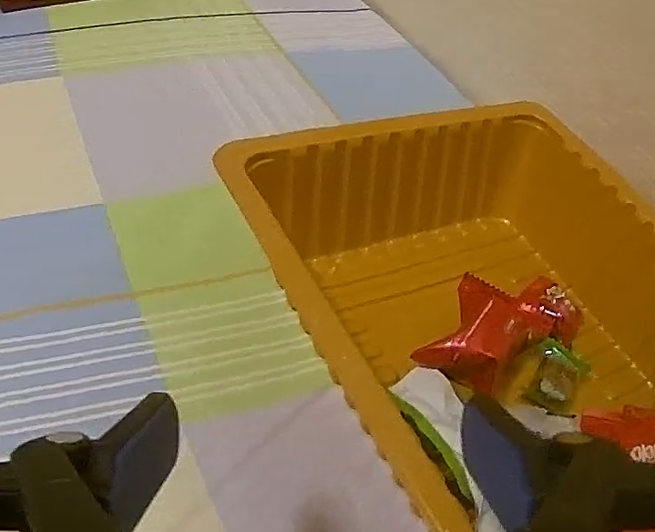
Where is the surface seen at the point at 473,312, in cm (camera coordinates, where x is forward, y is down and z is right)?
(32.1, 2.2, 7.0)

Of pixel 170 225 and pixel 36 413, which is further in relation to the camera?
pixel 170 225

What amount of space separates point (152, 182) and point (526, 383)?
23.2cm

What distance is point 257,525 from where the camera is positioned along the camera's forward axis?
25.3 centimetres

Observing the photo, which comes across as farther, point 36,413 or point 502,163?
point 502,163

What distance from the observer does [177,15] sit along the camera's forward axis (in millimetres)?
533

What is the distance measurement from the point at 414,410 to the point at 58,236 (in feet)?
0.670

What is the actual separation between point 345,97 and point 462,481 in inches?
12.45

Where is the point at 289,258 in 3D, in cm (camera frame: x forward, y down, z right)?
(26.7, -0.3, -1.5)

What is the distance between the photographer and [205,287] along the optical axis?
33.6cm

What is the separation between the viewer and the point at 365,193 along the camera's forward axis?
1.160ft

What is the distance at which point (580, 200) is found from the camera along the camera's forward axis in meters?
0.366

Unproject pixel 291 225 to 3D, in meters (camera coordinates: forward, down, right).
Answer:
(0.339, -0.020, -0.018)

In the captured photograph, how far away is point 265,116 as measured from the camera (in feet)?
1.472

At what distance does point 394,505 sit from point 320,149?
0.168m

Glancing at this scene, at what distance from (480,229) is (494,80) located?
0.150 meters

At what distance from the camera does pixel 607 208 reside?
13.92 inches

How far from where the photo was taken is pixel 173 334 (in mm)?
312

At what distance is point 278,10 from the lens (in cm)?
56.5

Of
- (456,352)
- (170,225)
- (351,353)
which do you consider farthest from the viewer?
(170,225)

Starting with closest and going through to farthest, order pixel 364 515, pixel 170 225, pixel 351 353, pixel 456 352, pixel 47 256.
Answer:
pixel 351 353
pixel 364 515
pixel 456 352
pixel 47 256
pixel 170 225

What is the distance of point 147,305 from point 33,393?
0.072 m

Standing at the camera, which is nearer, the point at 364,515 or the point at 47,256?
the point at 364,515
